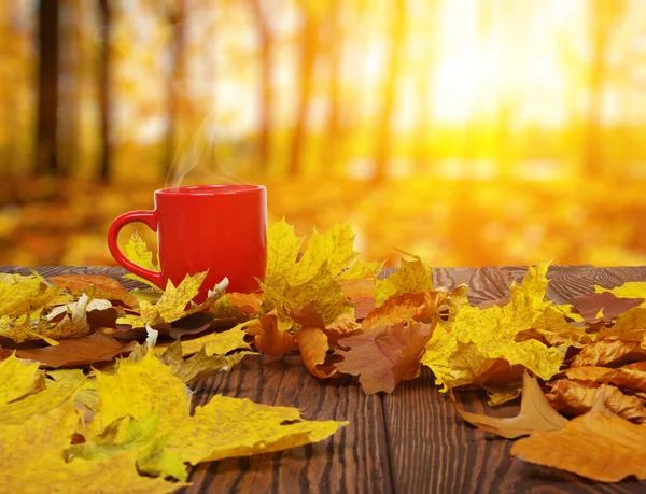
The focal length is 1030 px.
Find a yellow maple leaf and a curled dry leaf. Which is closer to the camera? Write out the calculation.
Yellow maple leaf: pixel (206, 421), depth ≈ 53.8 cm
Curled dry leaf: pixel (76, 351), depth ≈ 65.3 cm
Compare the depths: 53.8 < 65.3
Closer to the camera: yellow maple leaf
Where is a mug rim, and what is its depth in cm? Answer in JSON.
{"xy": [209, 189], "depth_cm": 81.0}
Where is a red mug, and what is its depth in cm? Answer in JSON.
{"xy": [204, 236], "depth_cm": 73.4}
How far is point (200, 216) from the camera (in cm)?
73.4
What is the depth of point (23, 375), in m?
0.573
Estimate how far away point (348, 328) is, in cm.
66.2
